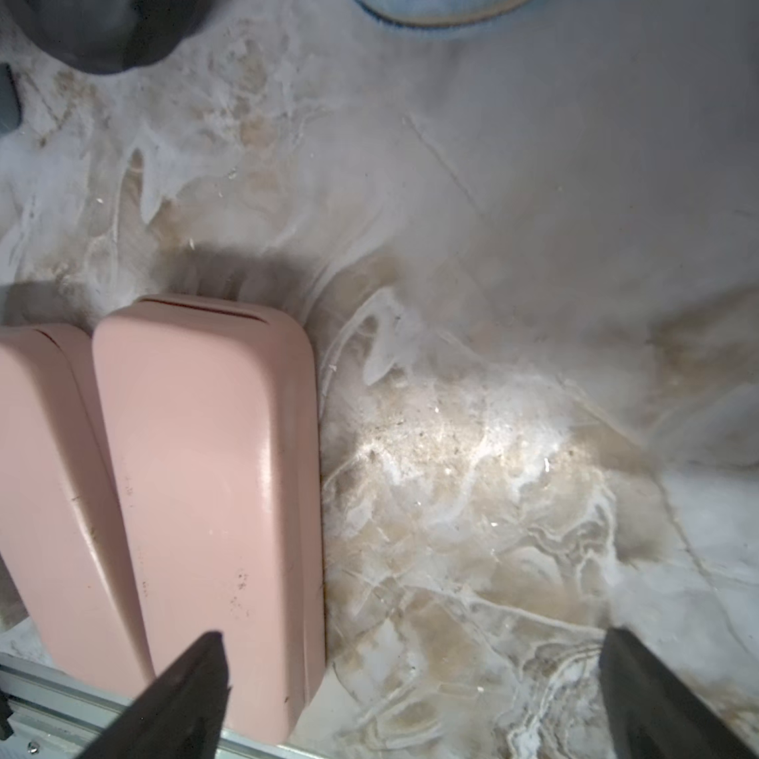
How far ahead of the fingertips is the pink case located at (x=206, y=369), measured along the gripper's pointing direction? 5.5 centimetres
how far left or right do the fingers have to go to be in line with the pink case located at (x=206, y=369) Left 6.1 centimetres
According to the camera on the gripper, do we move up or down to point at the pink case located at (x=206, y=369)? Up
